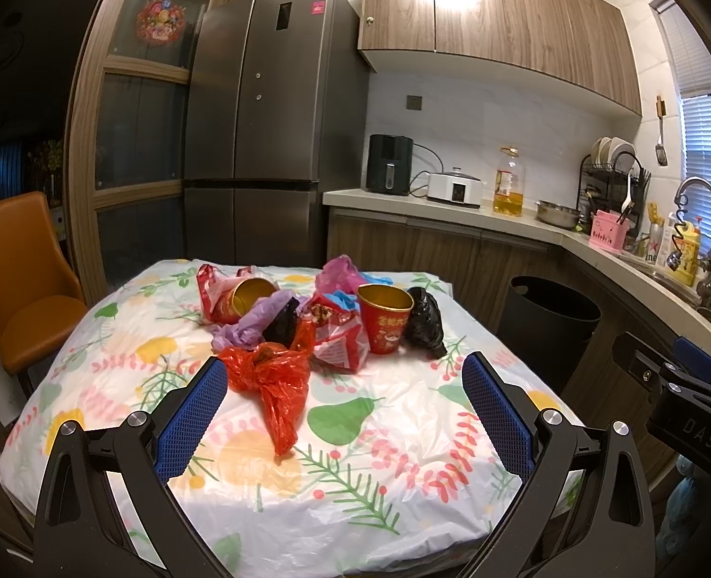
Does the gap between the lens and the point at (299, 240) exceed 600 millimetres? Yes
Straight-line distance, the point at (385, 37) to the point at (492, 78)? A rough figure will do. About 603 millimetres.
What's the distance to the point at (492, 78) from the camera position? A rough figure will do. The camera is 1088 millimetres from the point at (492, 78).
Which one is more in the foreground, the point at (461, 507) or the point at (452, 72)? the point at (461, 507)
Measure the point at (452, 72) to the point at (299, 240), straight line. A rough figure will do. I'd say 1212 millimetres.
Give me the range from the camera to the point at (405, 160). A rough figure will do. The camera is 1311 millimetres from the point at (405, 160).
